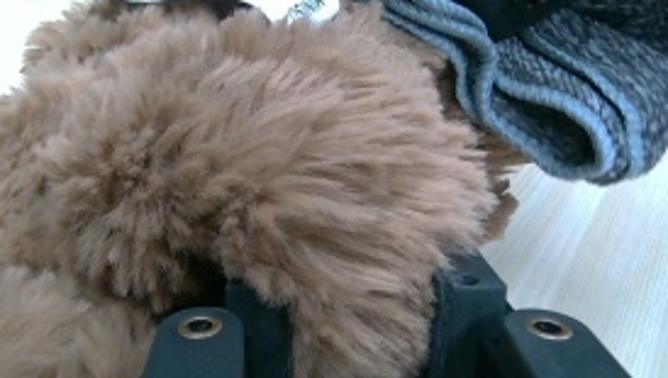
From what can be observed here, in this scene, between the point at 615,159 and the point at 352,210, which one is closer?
the point at 352,210

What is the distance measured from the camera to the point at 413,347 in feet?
0.263

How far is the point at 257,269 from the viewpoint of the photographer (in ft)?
0.257

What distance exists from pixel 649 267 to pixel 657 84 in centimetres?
17.8

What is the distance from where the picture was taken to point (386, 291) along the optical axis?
7.9 cm

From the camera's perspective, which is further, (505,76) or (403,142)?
(505,76)

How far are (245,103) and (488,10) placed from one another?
109 mm

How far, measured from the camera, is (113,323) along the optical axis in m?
0.084

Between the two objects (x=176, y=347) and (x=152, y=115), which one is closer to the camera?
(x=176, y=347)

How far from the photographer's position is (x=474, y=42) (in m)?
0.169

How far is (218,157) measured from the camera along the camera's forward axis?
0.084m

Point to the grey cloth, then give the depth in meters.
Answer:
(535, 62), 0.175 meters

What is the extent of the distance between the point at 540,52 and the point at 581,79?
1.6cm

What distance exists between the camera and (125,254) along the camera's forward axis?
83 millimetres

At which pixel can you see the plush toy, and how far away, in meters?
(245,157), 0.084 meters

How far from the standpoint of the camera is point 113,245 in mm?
83

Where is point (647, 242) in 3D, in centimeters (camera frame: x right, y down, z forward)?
(18.5, 3.2, 32.3)

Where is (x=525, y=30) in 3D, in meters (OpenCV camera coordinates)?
(0.060, -0.050, 0.175)
